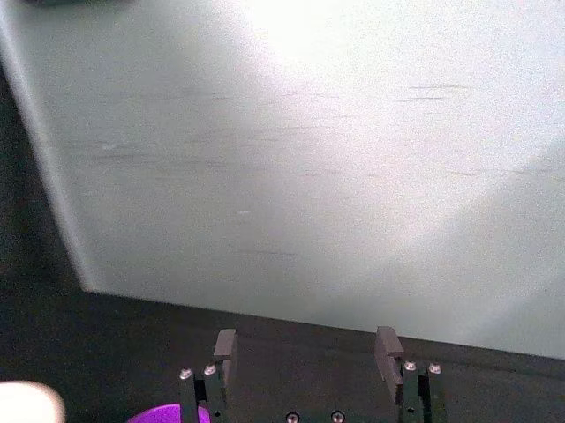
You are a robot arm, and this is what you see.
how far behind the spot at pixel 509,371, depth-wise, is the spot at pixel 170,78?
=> 34.5 centimetres
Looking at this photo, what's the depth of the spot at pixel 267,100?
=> 65.7 centimetres
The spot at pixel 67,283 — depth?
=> 81.1 centimetres
